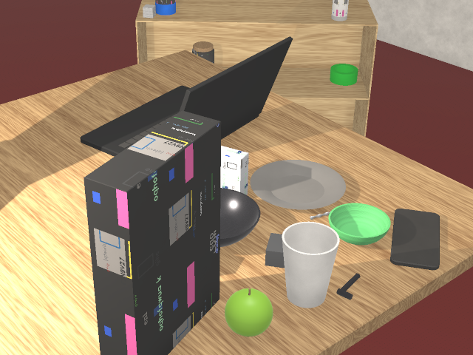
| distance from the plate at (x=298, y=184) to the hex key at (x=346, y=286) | 0.3 metres. |
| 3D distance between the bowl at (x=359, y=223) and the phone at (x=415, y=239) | 0.1 metres. |
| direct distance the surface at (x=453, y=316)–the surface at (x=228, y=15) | 1.3 metres. |
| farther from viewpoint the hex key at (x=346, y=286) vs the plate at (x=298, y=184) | The plate. |
